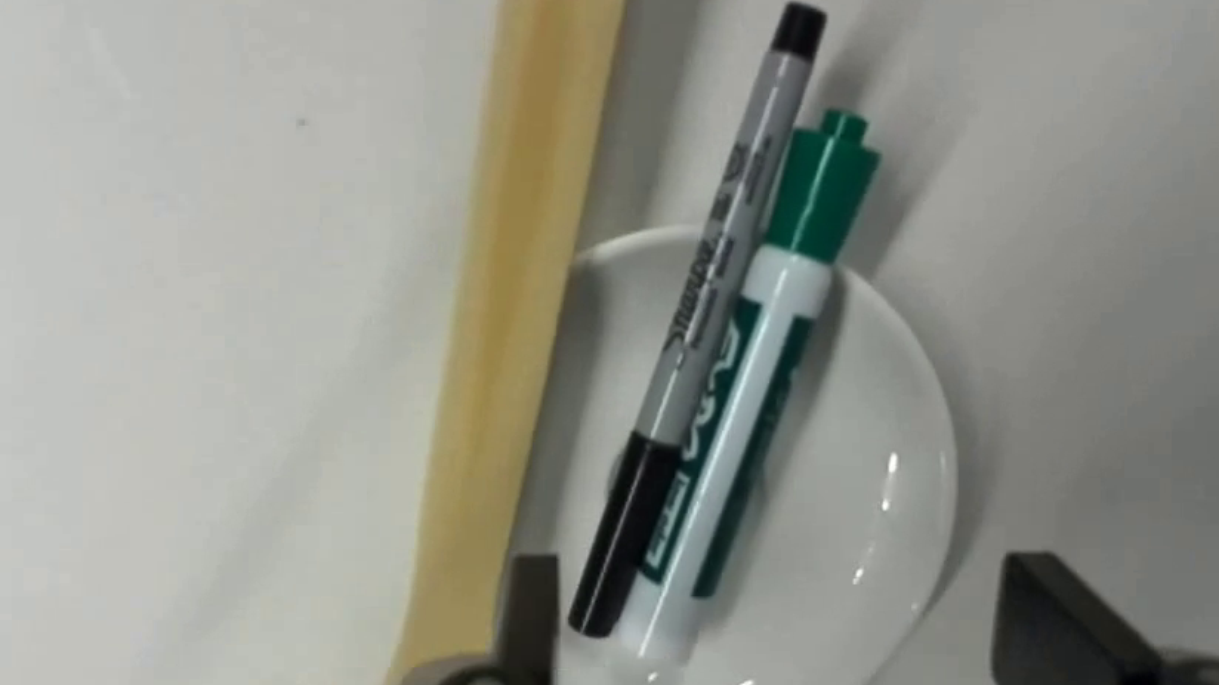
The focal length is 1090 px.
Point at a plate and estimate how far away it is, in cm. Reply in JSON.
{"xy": [826, 589], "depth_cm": 25.8}
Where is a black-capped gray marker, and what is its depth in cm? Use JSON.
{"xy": [642, 493], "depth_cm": 23.2}
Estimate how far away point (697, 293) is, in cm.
22.0
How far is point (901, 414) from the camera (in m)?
0.249
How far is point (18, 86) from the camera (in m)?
0.216
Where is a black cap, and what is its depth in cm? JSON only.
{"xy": [799, 27], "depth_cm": 20.7}
